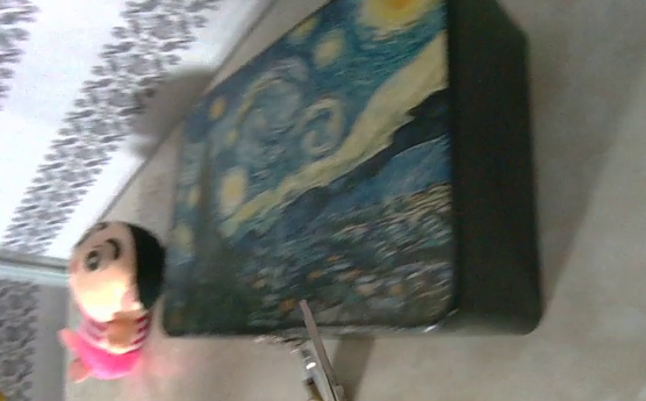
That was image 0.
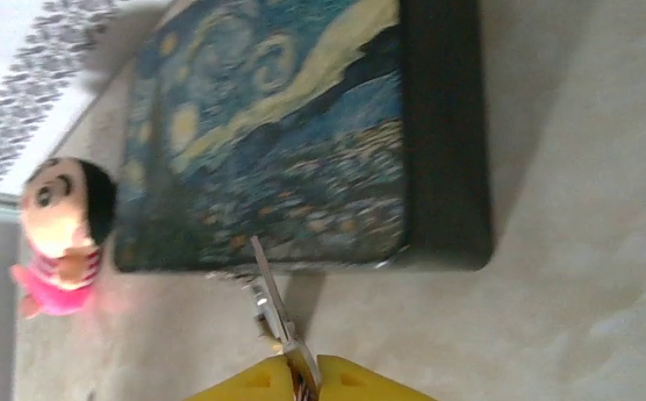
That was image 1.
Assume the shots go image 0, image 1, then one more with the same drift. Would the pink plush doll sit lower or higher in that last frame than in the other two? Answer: Higher.
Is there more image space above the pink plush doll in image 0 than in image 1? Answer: Yes.
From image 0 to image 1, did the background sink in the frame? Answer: No.
